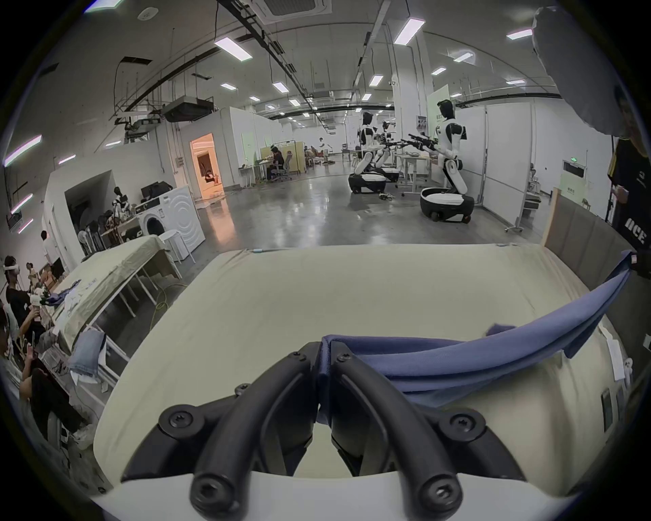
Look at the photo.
How much greater is the camera distance to the spot at x=242, y=193 than to the spot at x=264, y=291 (metres)? Leave out the unit.
=> 4.69
From this vantage point, how far off is the spot at x=336, y=296 (metres)? Leave out the unit.
=> 0.59
How much distance separates the camera from the spot at x=476, y=203 (metres)? Leave out the unit.
=> 2.60
Is it the spot at x=381, y=154 or the spot at x=272, y=138 that's farther from the camera?
=> spot at x=272, y=138
Estimate the distance that separates the spot at x=272, y=138 and the spot at x=194, y=209. Measure in metres. Leave out the unit.
=> 6.01
More than 4 m between the camera and the spot at x=194, y=209? (yes/no)
=> no
